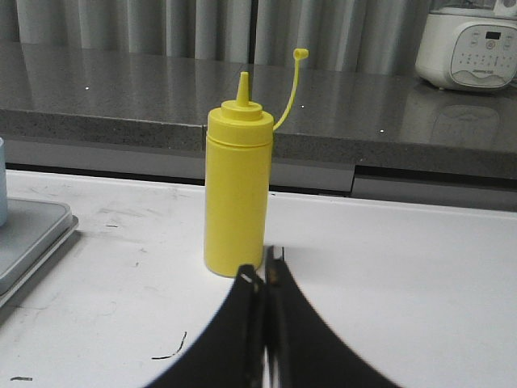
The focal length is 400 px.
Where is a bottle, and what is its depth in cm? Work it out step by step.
Location: (236, 193)
Opposite edges: (205, 149), (270, 164)
Span in the image = sqrt((270 - 205)^2 + (164 - 149)^2) = 67 px
Actual span ≈ 6.2 cm
Distance from the camera = focal length * actual span / span in the image = 400 * 6.2 / 67 = 37.0 cm
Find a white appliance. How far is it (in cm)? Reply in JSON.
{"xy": [470, 48], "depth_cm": 84.9}
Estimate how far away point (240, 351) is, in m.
0.071
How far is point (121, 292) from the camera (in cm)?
38.0
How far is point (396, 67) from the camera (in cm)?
115.7
